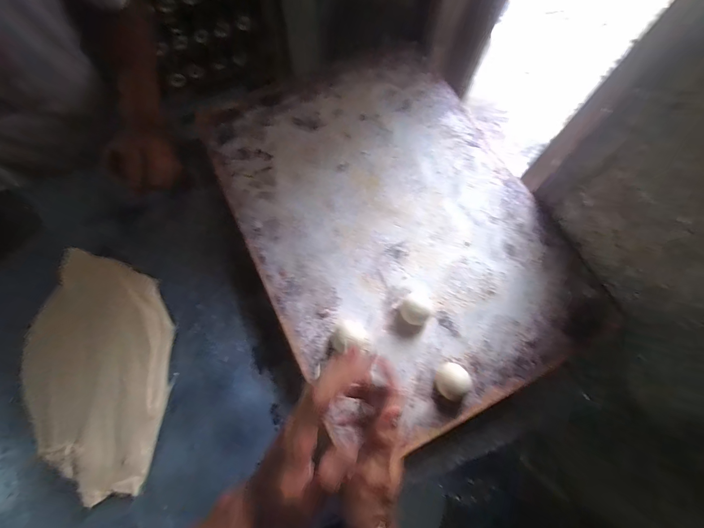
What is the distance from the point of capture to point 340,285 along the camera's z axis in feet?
1.591

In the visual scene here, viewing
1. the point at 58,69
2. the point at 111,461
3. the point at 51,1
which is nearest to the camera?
the point at 111,461

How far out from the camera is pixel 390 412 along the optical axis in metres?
0.284

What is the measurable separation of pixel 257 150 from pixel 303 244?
0.192 m

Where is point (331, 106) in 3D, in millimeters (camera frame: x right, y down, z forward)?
(-35, -273, 587)

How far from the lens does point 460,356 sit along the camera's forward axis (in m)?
0.454

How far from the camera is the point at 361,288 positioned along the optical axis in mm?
482

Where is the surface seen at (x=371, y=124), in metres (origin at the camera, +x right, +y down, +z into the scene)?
(0.034, -0.238, 0.576)

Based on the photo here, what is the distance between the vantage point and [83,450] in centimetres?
42.8

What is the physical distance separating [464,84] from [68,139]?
30.73 inches

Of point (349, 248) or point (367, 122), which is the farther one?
point (367, 122)

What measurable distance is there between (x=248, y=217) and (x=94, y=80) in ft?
1.431

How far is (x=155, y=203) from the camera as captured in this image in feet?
1.830

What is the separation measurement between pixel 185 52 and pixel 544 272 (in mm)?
1648

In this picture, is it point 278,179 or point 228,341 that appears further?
point 278,179

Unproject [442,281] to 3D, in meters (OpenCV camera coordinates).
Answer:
(0.131, 0.025, 0.493)

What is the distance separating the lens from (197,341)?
49.9cm

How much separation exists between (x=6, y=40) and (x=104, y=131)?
21.3 centimetres

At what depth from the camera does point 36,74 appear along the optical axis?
546mm

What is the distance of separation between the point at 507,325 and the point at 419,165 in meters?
0.283

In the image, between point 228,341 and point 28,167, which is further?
point 28,167

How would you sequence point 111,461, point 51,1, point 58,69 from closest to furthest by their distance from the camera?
point 111,461 → point 51,1 → point 58,69

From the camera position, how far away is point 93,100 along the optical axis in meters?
0.648
